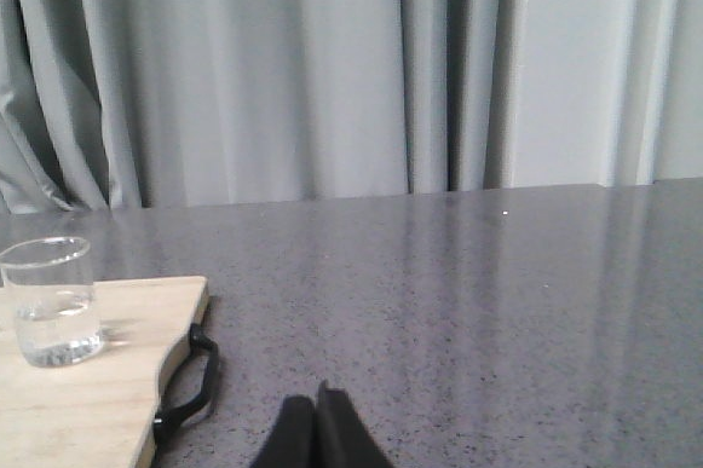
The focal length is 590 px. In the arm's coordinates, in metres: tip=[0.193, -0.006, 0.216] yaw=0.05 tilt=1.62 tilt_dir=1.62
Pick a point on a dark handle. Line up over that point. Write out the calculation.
Dark handle: at (189, 388)
Where the gripper would land: below the image
Error right in the image: about -0.081 m
Error up in the image: about 0.198 m
Image right, in the arm's axes = (cos(yaw), sin(yaw)) = (cos(0.05), sin(0.05)) = (0.999, 0.050)
Image up, in the arm's axes = (-sin(yaw), cos(yaw)) = (-0.050, 0.999)
Move = error right * image right + error up * image up = -0.081 * (0.999, 0.050) + 0.198 * (-0.050, 0.999) = (-0.091, 0.194) m
New position = tip + move = (0.193, -0.006) + (-0.091, 0.194) = (0.102, 0.188) m
Length of the move = sqrt((-0.091)^2 + 0.194^2) = 0.214 m
Lined up to begin with (within 0.02 m)? 0.214 >= 0.02, so no
